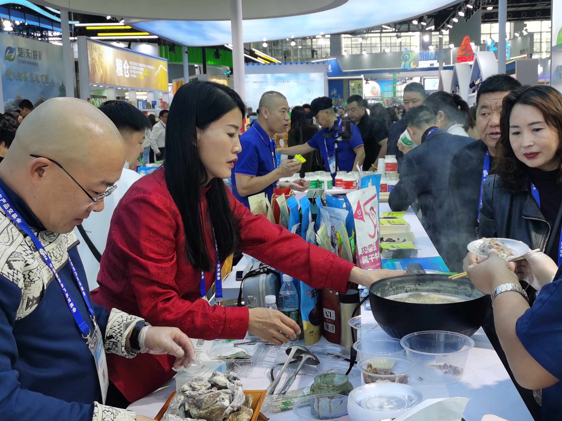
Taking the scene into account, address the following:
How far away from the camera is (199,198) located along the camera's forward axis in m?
1.97

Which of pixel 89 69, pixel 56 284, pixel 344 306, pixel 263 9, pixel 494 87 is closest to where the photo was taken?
pixel 56 284

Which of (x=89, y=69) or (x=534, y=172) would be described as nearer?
(x=534, y=172)

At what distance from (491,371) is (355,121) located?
7165 millimetres

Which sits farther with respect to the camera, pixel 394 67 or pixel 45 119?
pixel 394 67

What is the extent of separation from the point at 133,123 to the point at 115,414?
9.03 feet

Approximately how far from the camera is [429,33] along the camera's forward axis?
31110 millimetres

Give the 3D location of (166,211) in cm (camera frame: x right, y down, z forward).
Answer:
(-35, 0, 187)

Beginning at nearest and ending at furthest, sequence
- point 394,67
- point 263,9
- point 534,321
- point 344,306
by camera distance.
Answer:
1. point 534,321
2. point 344,306
3. point 263,9
4. point 394,67

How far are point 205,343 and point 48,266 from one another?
0.81 metres

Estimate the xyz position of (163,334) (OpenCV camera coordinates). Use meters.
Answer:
(-0.32, 0.34, 1.66)

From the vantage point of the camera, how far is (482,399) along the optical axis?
1.42m

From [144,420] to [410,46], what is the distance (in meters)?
35.6

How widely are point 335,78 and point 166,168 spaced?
23.8 meters

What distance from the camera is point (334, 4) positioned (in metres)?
5.69

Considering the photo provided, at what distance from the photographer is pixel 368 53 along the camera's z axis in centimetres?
3225

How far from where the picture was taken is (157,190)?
1.90m

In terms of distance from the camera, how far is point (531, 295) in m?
2.15

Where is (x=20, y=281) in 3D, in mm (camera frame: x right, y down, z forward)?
(-534, 147, 1277)

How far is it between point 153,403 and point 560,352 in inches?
46.0

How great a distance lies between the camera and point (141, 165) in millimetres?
8907

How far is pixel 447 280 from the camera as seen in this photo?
1.87 metres

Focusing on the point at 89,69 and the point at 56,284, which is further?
the point at 89,69
